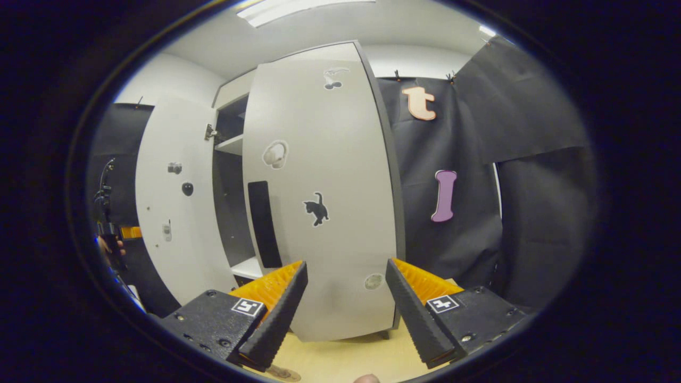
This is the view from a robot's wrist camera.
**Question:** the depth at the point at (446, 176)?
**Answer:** 83.3 centimeters

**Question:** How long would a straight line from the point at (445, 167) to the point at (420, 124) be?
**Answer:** 31.3 centimeters

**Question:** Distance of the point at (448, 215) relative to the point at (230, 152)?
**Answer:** 112.7 centimeters

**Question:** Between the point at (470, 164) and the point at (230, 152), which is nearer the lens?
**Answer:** The point at (230, 152)

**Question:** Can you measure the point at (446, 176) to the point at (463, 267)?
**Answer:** 69.7 centimeters

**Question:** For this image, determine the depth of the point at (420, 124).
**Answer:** 83.7 centimeters

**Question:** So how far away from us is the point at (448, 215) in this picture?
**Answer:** 85.1 centimeters

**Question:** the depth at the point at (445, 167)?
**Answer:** 82.9 centimeters

